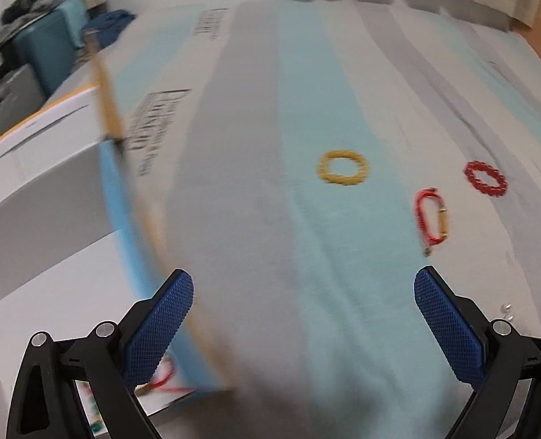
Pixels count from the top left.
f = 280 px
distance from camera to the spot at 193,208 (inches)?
~12.8 inches.
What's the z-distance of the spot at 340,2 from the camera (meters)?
~0.829 meters.
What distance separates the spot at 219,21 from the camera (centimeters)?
~75.2 centimeters.
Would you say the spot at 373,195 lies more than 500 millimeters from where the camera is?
No.
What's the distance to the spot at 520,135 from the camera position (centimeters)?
~39.4 centimeters.
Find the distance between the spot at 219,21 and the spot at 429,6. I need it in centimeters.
~96.6 centimeters.
